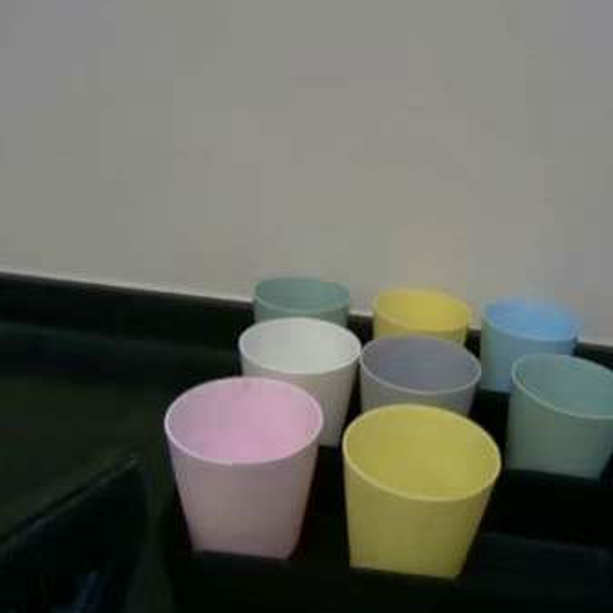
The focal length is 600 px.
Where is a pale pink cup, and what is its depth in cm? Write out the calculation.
Pixel: (244, 421)
Edges: (231, 551), (248, 378)
Apparent span = √((248 - 231)² + (551 - 378)²) = 174 px
Physical span ≈ 9.0 cm
Depth = focal length · physical span / apparent span = 600 · 9.0 / 174 = 31.0 cm
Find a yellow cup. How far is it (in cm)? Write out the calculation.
Pixel: (421, 458)
Edges: (407, 571), (427, 407)
Apparent span = √((427 - 407)² + (571 - 407)²) = 165 px
Physical span ≈ 8.2 cm
Depth = focal length · physical span / apparent span = 600 · 8.2 / 165 = 29.8 cm
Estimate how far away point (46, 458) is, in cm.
38.3
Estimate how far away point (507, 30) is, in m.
0.438
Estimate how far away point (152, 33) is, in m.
0.456
